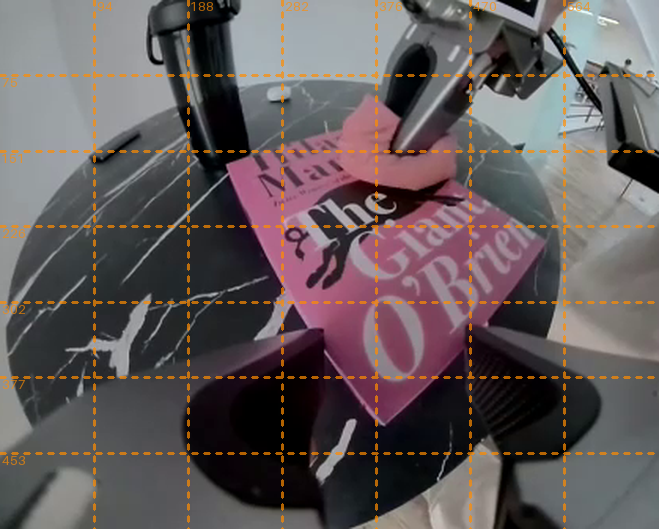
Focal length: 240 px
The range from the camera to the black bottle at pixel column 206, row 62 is 0.18 m.
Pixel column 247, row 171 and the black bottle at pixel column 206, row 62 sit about 0.12 m from each other.
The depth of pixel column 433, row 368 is 0.10 m.
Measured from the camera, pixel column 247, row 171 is 0.21 m away.
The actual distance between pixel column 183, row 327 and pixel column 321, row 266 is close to 0.11 m.
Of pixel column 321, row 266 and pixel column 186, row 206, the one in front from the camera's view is pixel column 321, row 266.
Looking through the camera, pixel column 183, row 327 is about 0.16 m away.
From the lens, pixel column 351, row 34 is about 0.57 m away.
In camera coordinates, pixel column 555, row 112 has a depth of 0.88 m.
